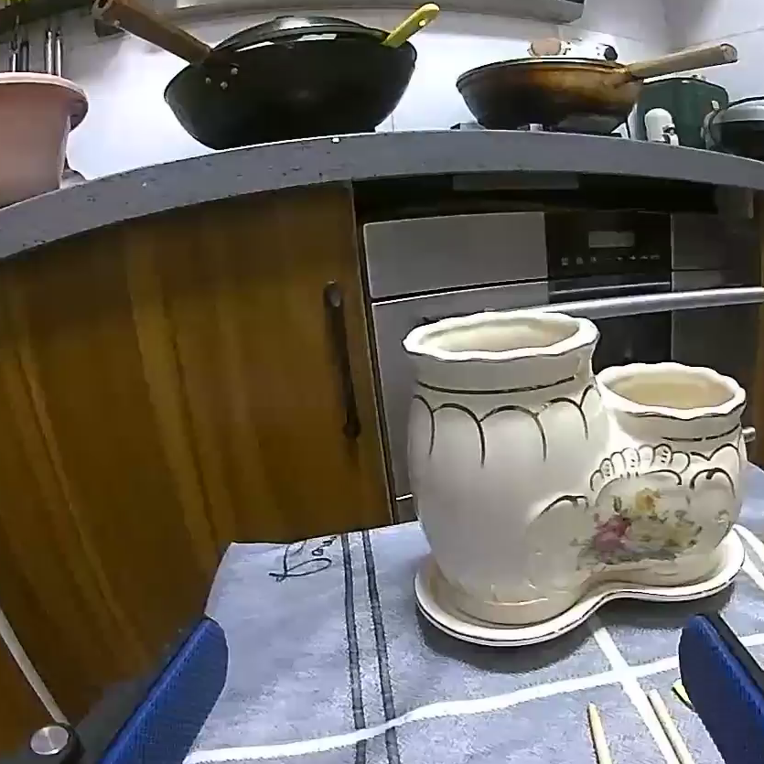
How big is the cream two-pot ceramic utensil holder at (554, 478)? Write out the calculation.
True size ≈ 13.4 cm
Edge pixels: (572, 317), (582, 596)
Size in the image = sqrt((582 - 572)^2 + (596 - 317)^2) = 279 px
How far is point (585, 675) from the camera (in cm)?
25.5
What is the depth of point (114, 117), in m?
0.748
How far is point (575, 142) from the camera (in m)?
0.509
